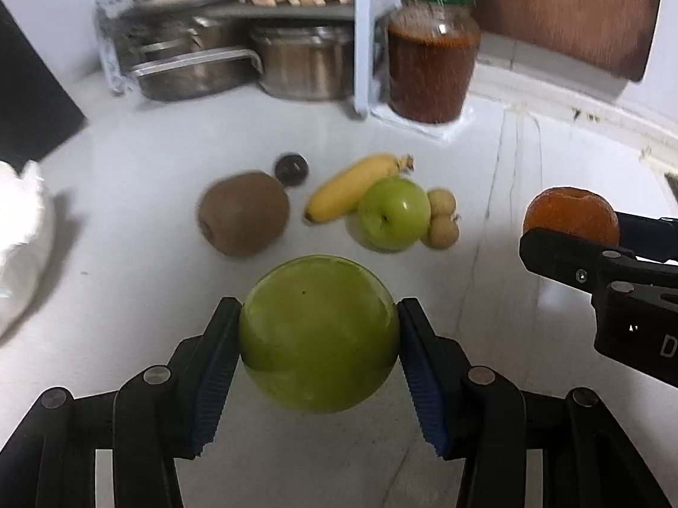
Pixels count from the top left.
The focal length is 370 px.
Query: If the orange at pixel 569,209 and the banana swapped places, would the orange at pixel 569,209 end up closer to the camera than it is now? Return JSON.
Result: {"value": "no"}
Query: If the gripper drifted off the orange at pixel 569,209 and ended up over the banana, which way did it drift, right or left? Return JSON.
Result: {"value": "left"}
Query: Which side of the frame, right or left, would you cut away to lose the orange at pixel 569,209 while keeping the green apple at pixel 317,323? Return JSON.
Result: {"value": "right"}
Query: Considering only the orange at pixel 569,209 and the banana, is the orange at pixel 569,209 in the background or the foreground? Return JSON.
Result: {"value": "the foreground"}
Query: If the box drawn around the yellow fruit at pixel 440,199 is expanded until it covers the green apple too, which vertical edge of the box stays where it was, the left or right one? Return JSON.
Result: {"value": "right"}
